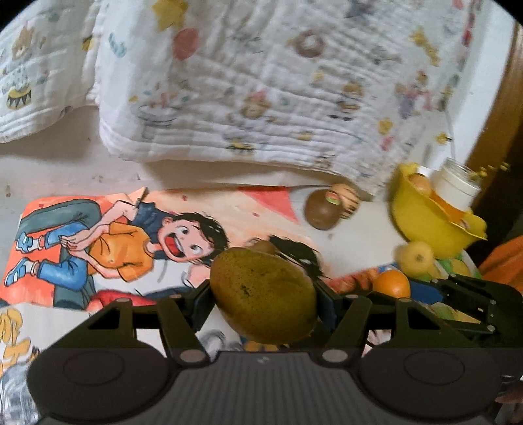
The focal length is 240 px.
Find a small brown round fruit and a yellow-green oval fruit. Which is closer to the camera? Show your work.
Small brown round fruit: at (324, 208), depth ≈ 31.6 cm
Yellow-green oval fruit: at (265, 297), depth ≈ 11.7 cm
Comparison: 11.7 < 31.6
Closer: yellow-green oval fruit
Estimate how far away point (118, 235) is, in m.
0.227
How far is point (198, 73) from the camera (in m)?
0.162
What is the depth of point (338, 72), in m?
0.225
